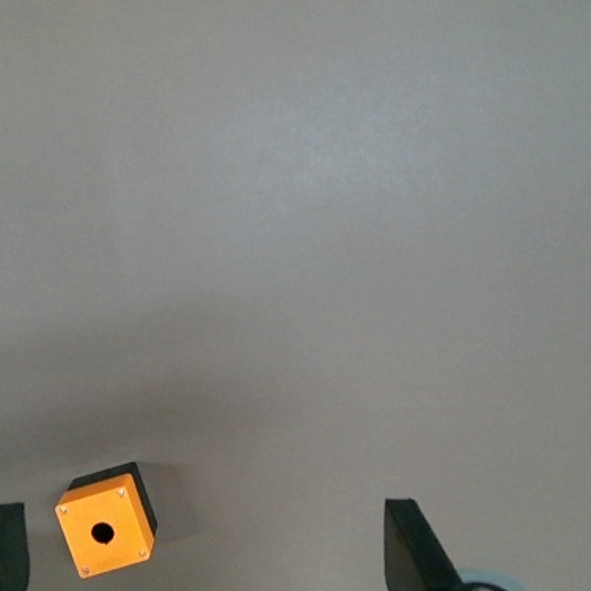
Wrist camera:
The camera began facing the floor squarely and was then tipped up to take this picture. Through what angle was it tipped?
approx. 9 degrees

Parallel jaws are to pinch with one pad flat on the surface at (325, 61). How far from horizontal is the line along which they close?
approx. 90 degrees

